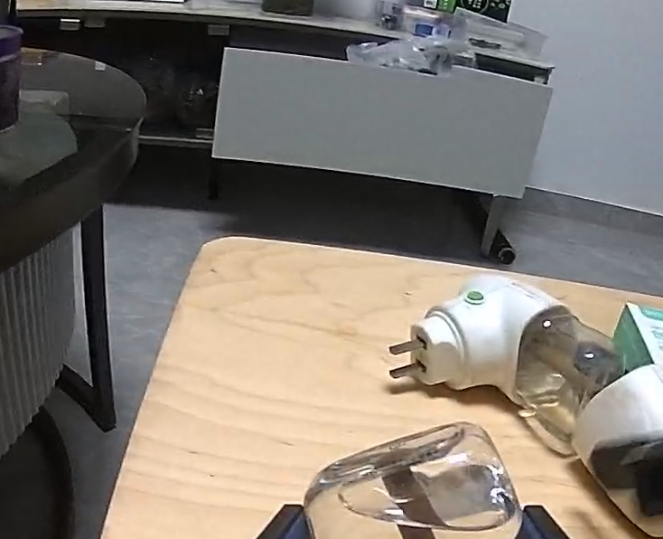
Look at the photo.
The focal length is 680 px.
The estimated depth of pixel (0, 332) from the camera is 43.4 cm.
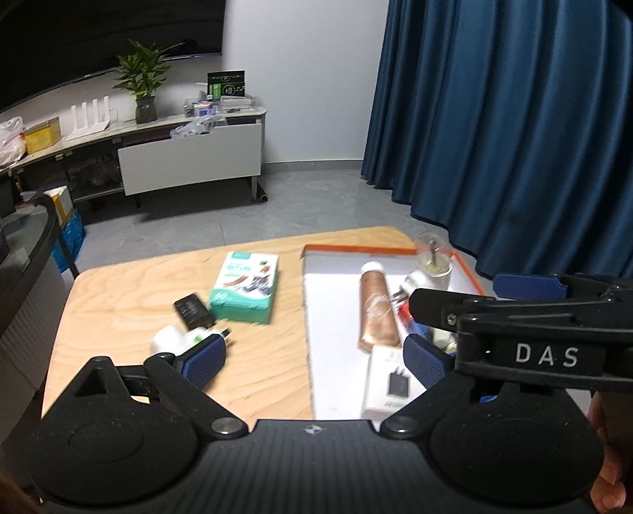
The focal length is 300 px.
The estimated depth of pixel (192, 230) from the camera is 119.8 cm.
